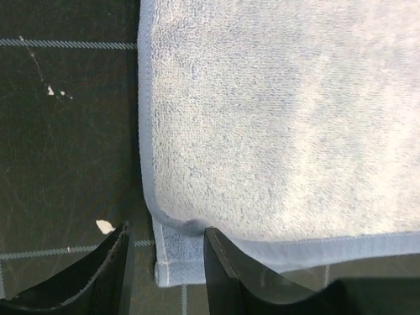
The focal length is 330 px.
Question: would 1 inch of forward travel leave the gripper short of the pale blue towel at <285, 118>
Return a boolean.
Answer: true

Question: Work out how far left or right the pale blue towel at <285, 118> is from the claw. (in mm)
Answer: right 70 millimetres

